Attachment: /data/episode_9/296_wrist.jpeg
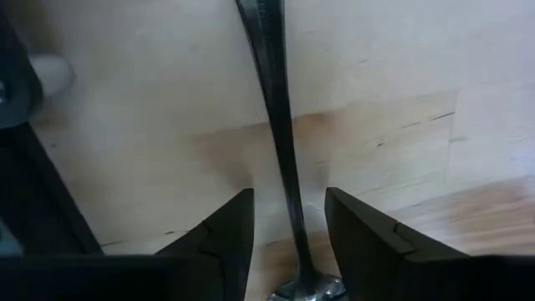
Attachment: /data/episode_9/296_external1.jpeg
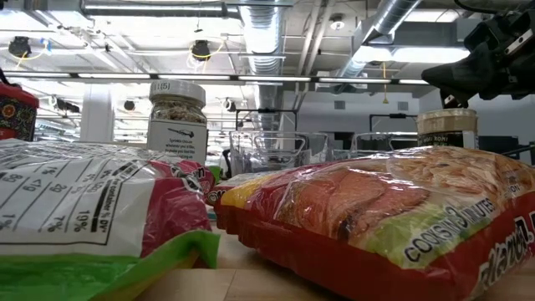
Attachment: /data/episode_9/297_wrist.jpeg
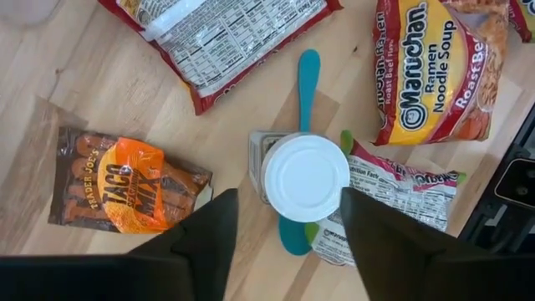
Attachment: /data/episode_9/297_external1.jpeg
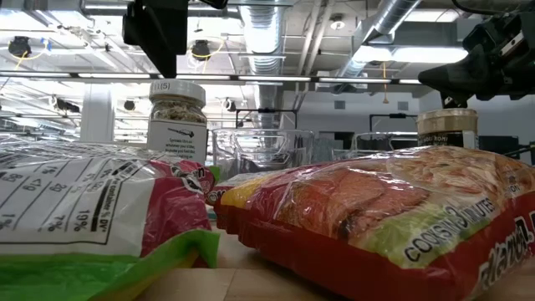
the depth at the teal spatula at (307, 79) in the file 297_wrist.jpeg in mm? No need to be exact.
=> It's roughly 238 millimetres from the lens.
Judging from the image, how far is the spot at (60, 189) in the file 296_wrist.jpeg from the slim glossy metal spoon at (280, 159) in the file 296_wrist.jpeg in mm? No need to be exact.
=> It comes to 85 millimetres.
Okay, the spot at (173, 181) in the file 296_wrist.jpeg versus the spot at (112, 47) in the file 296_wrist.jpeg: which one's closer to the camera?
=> Should be the spot at (112, 47) in the file 296_wrist.jpeg.
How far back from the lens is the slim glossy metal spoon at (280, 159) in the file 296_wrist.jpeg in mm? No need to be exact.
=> Estimated at 105 millimetres.
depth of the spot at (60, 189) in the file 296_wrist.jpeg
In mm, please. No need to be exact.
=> About 101 millimetres.
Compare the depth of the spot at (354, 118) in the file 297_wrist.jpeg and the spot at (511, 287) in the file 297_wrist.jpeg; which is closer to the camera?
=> Looks like the spot at (511, 287) in the file 297_wrist.jpeg.
